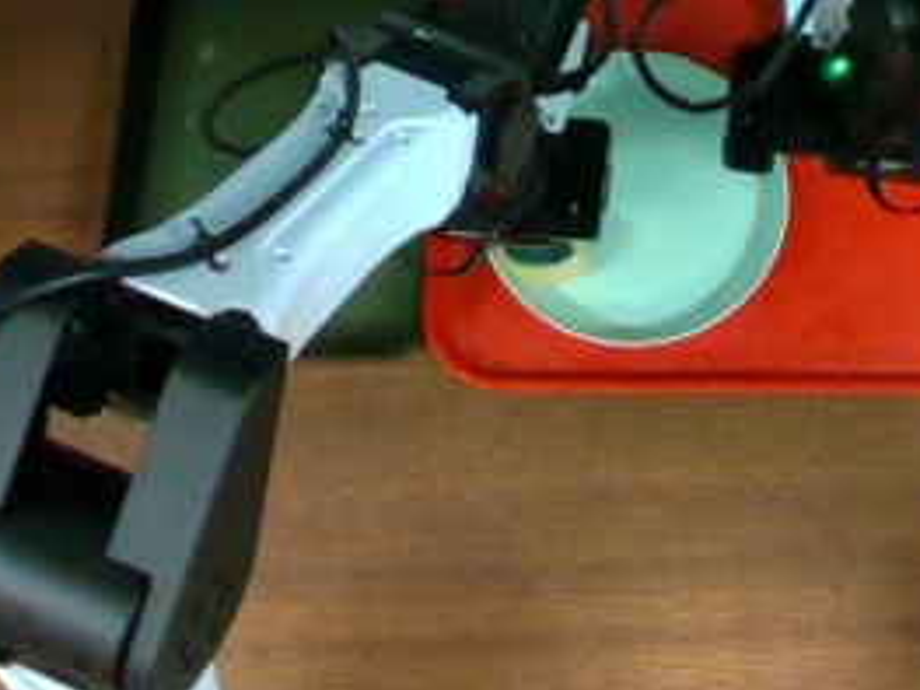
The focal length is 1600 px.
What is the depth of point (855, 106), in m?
0.761
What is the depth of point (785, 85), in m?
0.791
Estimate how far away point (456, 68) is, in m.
0.650
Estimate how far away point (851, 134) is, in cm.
77.9
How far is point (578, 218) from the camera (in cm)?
82.1
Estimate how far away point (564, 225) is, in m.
0.821
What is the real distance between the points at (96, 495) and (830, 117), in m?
0.410
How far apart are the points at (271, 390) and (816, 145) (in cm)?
37.4
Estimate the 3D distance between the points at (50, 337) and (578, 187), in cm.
38.3
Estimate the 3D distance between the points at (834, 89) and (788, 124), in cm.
2.9
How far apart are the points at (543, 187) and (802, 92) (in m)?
0.138
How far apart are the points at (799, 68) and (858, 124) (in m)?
0.048
